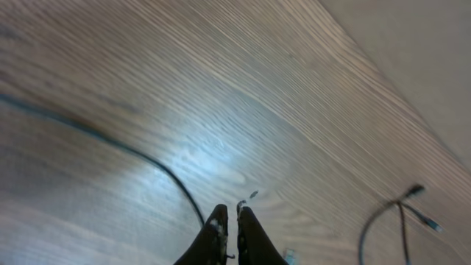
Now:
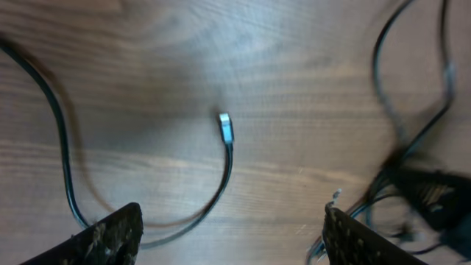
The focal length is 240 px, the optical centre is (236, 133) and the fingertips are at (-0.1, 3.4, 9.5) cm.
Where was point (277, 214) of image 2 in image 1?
out of view
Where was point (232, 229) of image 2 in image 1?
out of view
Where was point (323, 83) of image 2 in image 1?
[331, 250]
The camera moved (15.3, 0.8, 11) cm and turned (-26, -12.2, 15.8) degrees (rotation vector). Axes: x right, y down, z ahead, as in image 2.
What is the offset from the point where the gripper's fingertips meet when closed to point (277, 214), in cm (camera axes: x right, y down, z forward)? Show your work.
Same point in image 1: out of view, so can't triangulate
Depth by eye ≈ 29.0 cm
Right of the camera = (x - centre x) × depth / focal length = (277 - 236) × 29.0 / 240 = 5.0 cm
Down from the camera = (y - centre y) × depth / focal length = (214 - 133) × 29.0 / 240 = 9.8 cm
Offset = (right, down, depth) - fingertips = (5.0, 9.8, 29.0) - (-0.1, 3.4, 9.5) = (5.1, 6.4, 19.5) cm
Would closing now pinch that exact spot? no
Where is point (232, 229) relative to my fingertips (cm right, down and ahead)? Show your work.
Same point in image 1: out of view, so can't triangulate
Depth by eye ≈ 28.1 cm
Right of the camera = (x - centre x) × depth / focal length = (232 - 236) × 28.1 / 240 = -0.5 cm
Down from the camera = (y - centre y) × depth / focal length = (229 - 133) × 28.1 / 240 = 11.2 cm
Offset = (right, down, depth) - fingertips = (-0.5, 11.2, 28.1) - (-0.1, 3.4, 9.5) = (-0.4, 7.8, 18.6) cm
Would closing now pinch that exact spot? no
